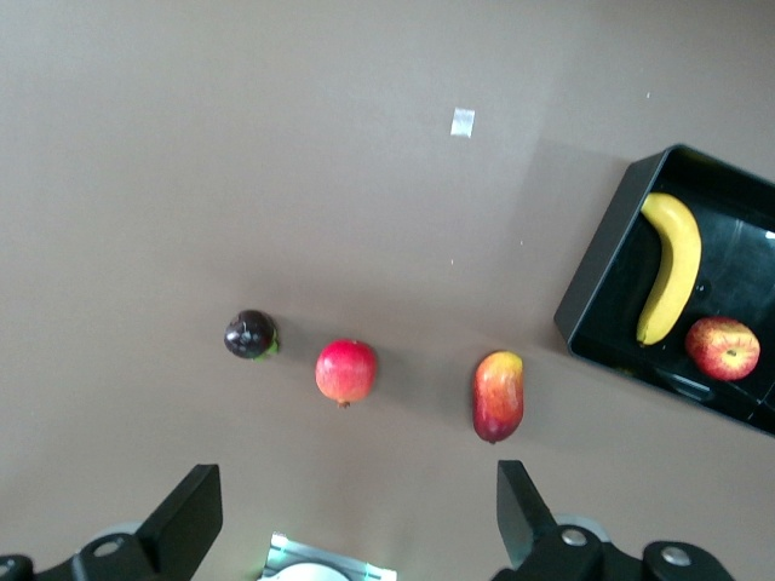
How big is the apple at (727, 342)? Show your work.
Physical span ≈ 6.8 cm
Opposite edges: (700, 369), (744, 326)
Span in the image = √((744 - 700)² + (369 - 326)²) = 62 px
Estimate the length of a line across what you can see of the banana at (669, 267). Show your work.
Physical span ≈ 16.3 cm
Opposite edges: (667, 332), (672, 196)
Span in the image = √((672 - 667)² + (332 - 196)²) = 136 px
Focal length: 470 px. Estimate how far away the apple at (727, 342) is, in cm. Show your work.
Distance from the camera = focal length · physical span / span in the image = 470 · 6.8 / 62 = 51.5 cm
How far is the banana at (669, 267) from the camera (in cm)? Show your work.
Distance from the camera = focal length · physical span / span in the image = 470 · 16.3 / 136 = 56.3 cm
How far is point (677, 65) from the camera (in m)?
0.533
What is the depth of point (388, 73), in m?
0.553
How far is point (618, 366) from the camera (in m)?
0.553
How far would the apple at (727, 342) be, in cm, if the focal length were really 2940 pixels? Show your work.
Distance from the camera = focal length · physical span / span in the image = 2940 · 6.8 / 62 = 322.5 cm
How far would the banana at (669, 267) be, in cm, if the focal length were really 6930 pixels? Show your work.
Distance from the camera = focal length · physical span / span in the image = 6930 · 16.3 / 136 = 830.6 cm
